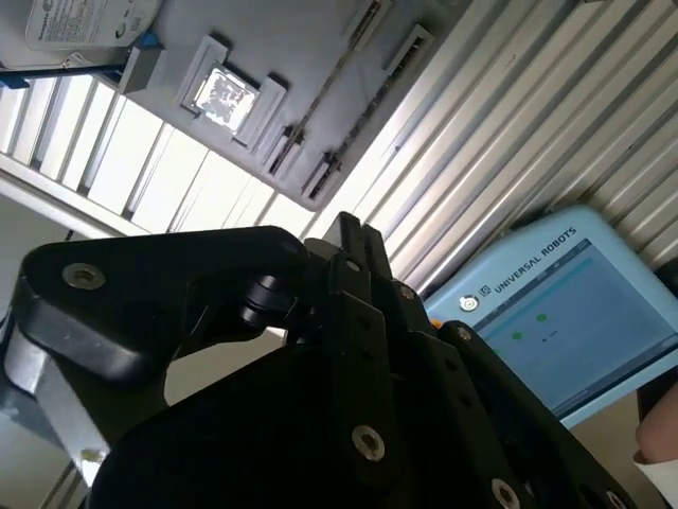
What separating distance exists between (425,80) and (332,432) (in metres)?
0.302

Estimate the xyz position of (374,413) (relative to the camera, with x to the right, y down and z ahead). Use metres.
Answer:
(0.006, 0.026, 0.069)

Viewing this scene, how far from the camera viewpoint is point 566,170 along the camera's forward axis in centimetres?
34.4

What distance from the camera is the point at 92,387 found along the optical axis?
0.213ft

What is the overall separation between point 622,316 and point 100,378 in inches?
16.79

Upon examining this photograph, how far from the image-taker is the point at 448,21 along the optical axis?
0.957 ft

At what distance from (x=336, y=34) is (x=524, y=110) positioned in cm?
15.5

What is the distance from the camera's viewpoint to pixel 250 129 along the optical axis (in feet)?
1.032

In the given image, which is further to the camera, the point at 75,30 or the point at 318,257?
the point at 75,30

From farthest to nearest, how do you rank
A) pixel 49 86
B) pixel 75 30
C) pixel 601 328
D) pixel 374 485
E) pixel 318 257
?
pixel 601 328 > pixel 49 86 > pixel 75 30 > pixel 318 257 > pixel 374 485

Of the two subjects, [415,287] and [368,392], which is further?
[415,287]

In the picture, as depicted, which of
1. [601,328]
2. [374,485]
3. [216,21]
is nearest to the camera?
[374,485]

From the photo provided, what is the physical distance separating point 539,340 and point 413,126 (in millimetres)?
232

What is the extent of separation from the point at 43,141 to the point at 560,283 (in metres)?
0.447

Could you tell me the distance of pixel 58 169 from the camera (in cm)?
34.5

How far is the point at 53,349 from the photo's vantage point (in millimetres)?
66

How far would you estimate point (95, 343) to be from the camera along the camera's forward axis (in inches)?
2.56

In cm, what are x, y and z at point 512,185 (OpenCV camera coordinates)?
(14.6, -5.8, 35.0)

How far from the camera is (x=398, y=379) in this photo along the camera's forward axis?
0.093 m

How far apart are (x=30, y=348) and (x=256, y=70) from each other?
27.8cm

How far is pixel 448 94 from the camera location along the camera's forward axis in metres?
0.317

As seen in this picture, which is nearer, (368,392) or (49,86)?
(368,392)

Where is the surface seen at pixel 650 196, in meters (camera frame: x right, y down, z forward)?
(0.267, -0.049, 0.354)
